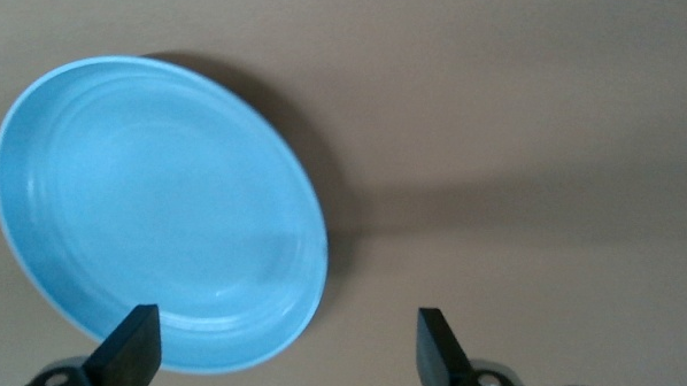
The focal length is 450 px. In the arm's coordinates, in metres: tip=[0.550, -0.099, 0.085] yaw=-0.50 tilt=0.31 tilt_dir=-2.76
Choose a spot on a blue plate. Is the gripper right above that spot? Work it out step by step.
Blue plate: pixel (144, 188)
Spot straight below the gripper: (325, 229)
Gap right in the picture ~ -0.113 m
Gap up in the picture ~ 0.004 m
Picture right, in the arm's axes = (cos(yaw), sin(yaw)) = (cos(-0.50), sin(-0.50)) = (0.878, -0.479)
Picture up, in the arm's axes = (-sin(yaw), cos(yaw)) = (0.479, 0.878)
Move = gap right * picture right + gap up * picture up = -0.113 * (0.878, -0.479) + 0.004 * (0.479, 0.878) = (-0.097, 0.058) m
New position = tip + move = (0.550, -0.099) + (-0.097, 0.058) = (0.453, -0.041) m
Distance to move = sqrt((-0.097)**2 + 0.058**2) = 0.113 m
Lined up (within 0.02 m)? 0.113 >= 0.02, so no
